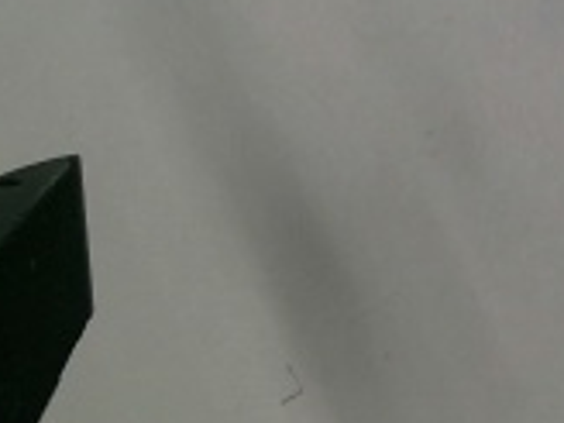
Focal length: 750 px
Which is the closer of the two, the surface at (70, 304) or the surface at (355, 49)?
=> the surface at (70, 304)
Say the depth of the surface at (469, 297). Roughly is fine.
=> around 15 centimetres
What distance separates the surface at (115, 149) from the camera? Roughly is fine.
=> around 15 centimetres
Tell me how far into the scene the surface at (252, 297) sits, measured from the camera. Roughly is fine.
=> around 16 centimetres
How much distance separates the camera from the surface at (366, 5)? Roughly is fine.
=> around 15 centimetres
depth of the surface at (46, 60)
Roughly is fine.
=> around 15 centimetres
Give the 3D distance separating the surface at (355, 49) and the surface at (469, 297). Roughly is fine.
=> around 5 centimetres
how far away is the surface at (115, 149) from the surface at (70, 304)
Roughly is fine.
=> around 6 centimetres
